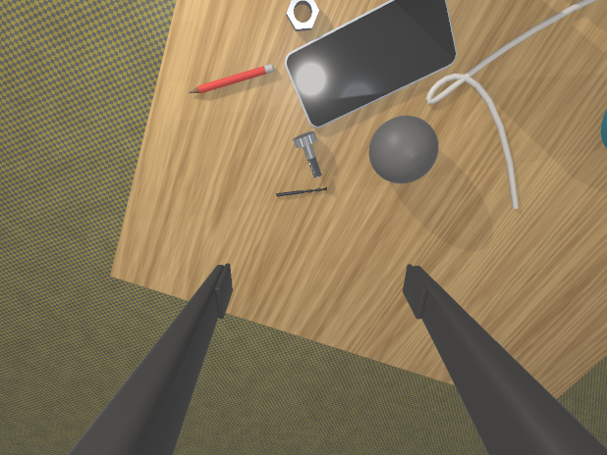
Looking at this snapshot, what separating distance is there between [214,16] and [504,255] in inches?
17.32

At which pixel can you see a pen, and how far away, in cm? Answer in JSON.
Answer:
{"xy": [234, 78], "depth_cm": 29.5}

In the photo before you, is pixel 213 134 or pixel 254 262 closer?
pixel 213 134

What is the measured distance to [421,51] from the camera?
0.292 m

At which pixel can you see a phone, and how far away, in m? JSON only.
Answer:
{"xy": [372, 56], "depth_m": 0.292}

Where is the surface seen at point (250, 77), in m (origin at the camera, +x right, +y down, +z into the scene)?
(-0.052, -0.148, 0.297)

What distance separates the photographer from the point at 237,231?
37.3 centimetres

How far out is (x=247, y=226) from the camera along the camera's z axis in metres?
0.371

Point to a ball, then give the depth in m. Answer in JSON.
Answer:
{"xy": [404, 149], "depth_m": 0.275}

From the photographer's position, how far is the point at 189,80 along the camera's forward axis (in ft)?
0.986

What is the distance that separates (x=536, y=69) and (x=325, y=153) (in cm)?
23.0

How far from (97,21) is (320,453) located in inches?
85.03

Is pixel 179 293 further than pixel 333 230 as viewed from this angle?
Yes

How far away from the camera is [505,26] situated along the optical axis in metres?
0.293

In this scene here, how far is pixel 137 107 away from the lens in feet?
3.018

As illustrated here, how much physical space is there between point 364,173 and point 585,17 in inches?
9.96

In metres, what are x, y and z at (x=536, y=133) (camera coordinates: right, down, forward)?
(0.260, -0.105, 0.339)

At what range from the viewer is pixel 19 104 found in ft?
2.957

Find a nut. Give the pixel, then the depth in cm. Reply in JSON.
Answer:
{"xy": [309, 4], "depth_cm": 26.8}

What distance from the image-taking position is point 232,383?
1452 millimetres

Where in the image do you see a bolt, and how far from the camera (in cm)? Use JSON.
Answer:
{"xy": [308, 150], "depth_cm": 31.9}

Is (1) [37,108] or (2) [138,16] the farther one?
(1) [37,108]
